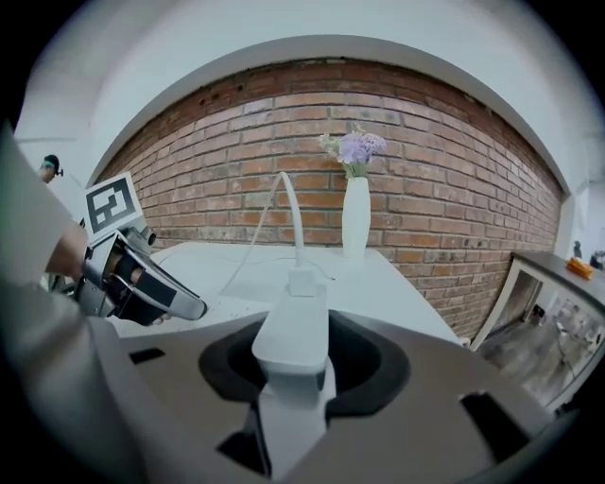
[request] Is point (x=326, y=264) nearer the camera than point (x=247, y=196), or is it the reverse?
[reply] I'd say point (x=326, y=264).
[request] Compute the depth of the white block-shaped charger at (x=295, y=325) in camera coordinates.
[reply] Somewhere near 6.0 centimeters.
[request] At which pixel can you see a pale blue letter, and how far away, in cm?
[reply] I can't tell, because I don't see any pale blue letter.
